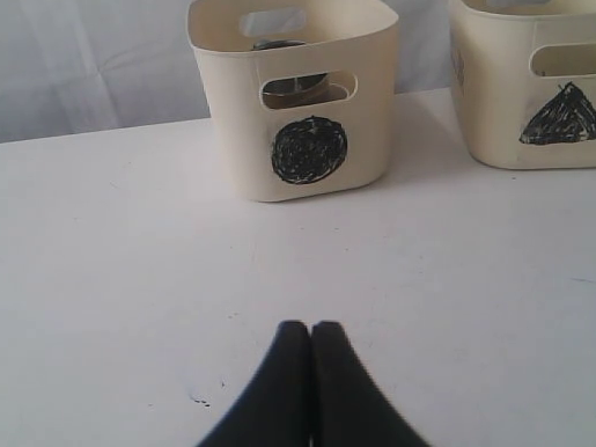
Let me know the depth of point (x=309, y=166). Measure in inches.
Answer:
The depth is 19.7 inches.
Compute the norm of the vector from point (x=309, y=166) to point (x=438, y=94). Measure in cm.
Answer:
That's roughly 28.9 centimetres.
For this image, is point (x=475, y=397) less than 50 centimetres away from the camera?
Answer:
yep
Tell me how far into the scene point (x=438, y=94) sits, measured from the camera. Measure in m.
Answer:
Approximately 0.709 metres.
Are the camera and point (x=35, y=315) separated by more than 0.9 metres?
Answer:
nope
